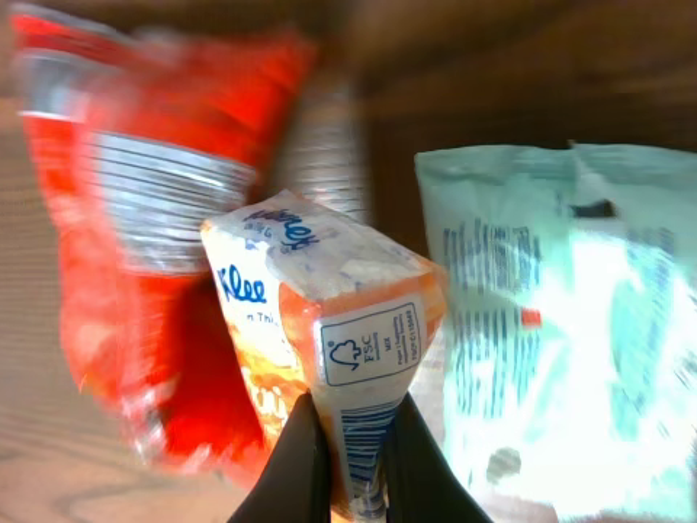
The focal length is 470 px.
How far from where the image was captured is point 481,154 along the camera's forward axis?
4.72 inches

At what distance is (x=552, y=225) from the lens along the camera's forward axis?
0.12m

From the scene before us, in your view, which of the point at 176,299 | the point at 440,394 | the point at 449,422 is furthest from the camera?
the point at 440,394

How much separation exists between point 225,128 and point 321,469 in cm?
9.0

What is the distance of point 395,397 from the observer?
8.0 centimetres

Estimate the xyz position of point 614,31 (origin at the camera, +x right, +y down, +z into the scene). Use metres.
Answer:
(0.066, -0.057, 0.116)

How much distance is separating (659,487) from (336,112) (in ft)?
0.47

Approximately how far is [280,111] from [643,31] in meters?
0.10

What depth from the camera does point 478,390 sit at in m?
0.15

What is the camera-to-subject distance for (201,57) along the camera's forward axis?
12.7cm

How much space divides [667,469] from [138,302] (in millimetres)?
154

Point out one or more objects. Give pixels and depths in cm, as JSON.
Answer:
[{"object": "barcode", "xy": [357, 435], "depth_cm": 7.9}, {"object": "small orange tissue pack", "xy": [327, 320], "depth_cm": 7.5}]

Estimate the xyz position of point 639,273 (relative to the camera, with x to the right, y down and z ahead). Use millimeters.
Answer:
(69, 3, 112)

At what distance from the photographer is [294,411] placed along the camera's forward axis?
0.08 meters

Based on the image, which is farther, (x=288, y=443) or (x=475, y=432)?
(x=475, y=432)

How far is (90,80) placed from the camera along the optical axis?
12.4 centimetres

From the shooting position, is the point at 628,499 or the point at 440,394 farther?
the point at 440,394

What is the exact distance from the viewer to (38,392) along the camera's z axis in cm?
25.1
